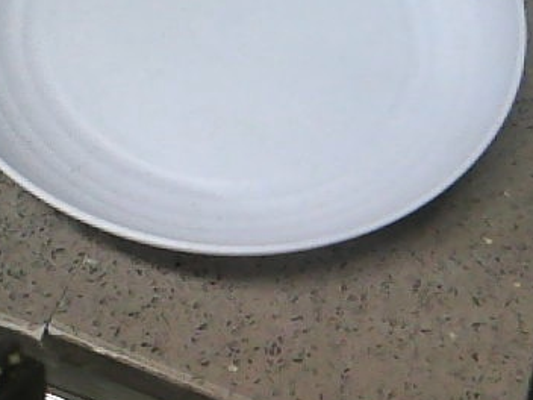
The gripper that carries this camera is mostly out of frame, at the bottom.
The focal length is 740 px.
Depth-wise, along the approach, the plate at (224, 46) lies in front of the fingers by 204 mm.
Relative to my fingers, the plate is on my left.
